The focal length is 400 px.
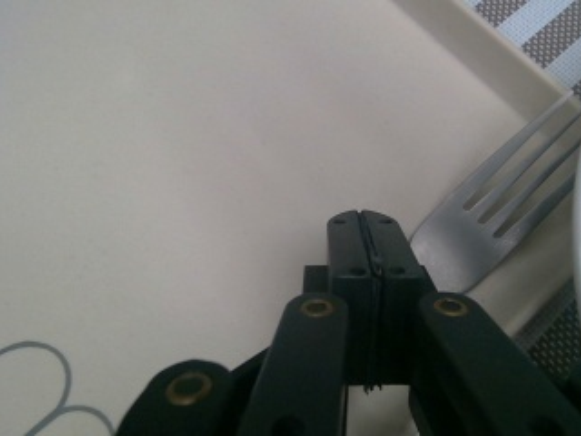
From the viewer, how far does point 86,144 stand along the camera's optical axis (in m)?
0.135

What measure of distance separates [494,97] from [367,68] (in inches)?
1.72

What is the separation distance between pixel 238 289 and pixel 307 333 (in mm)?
56

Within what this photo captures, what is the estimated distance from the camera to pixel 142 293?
119 millimetres

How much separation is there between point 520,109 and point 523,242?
4.4 centimetres

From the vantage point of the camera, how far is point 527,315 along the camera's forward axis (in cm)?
10.9

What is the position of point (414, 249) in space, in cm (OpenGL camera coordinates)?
(3.7, -1.0, -11.6)

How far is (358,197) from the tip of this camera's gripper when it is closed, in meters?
0.017

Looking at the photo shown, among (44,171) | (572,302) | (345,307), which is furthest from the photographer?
(44,171)

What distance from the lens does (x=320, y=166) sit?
126 mm

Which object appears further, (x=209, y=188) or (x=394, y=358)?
(x=209, y=188)

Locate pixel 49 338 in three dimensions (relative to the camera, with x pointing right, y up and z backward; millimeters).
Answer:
(-68, -34, -118)

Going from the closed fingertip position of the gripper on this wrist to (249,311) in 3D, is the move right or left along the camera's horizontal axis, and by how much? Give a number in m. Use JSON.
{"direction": "left", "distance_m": 0.030}

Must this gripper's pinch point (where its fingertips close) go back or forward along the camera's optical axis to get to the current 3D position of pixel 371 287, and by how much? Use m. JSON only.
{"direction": "back", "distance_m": 0.036}

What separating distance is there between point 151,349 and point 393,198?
8.3cm

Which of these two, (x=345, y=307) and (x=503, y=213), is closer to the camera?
(x=345, y=307)

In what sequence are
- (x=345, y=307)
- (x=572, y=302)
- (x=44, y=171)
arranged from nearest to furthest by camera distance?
(x=345, y=307) → (x=572, y=302) → (x=44, y=171)

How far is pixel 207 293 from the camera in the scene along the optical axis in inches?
4.65

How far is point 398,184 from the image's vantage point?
0.122 m

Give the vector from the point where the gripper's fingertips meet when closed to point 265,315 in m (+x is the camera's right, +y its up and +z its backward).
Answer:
(-0.025, -0.022, -0.004)

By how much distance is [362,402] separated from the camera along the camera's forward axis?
0.088 m

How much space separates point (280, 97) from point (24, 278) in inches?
3.79

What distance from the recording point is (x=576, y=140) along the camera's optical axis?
11.1 cm

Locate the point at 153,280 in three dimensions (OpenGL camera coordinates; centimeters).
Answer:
(-4.0, -1.9, -12.0)

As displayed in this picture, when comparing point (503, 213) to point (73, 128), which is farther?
point (73, 128)

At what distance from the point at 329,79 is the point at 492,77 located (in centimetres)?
5.4

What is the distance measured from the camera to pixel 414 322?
0.232 feet
